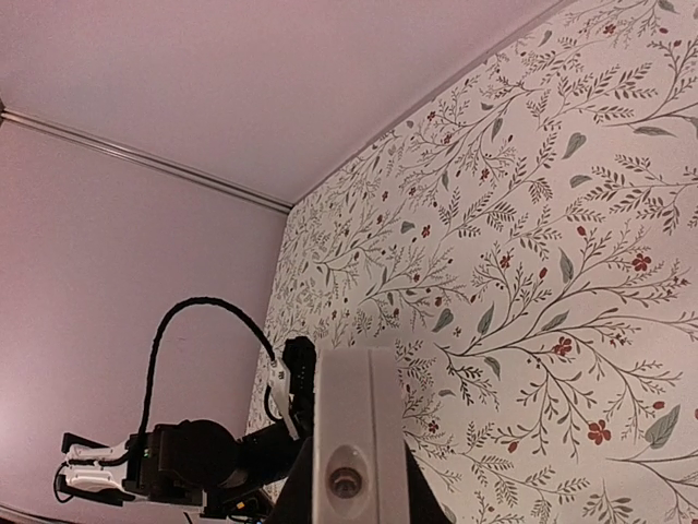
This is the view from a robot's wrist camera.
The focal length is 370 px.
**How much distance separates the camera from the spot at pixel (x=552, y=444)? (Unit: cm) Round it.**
24

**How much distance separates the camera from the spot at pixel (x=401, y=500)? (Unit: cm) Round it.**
5

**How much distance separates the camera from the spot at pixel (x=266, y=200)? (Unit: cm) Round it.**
106

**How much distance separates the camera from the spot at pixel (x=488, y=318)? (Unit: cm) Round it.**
34

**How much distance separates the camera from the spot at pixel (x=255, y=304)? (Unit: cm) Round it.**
100

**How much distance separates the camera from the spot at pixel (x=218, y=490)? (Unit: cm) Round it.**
27

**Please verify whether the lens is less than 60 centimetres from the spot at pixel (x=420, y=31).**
Yes.

